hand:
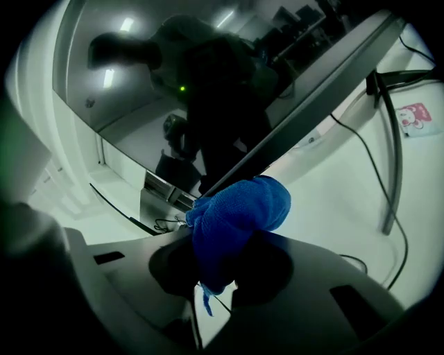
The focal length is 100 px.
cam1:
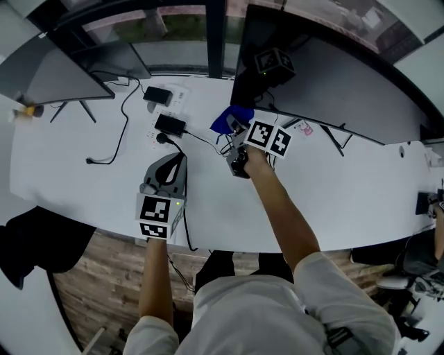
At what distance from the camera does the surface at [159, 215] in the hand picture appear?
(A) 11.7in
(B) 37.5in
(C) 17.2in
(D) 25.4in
(C) 17.2in
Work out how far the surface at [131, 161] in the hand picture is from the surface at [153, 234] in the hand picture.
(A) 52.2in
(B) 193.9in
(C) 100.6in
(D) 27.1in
(D) 27.1in
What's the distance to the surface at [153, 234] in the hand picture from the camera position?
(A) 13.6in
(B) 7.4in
(A) 13.6in
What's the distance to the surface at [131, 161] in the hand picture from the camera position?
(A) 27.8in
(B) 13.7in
(A) 27.8in
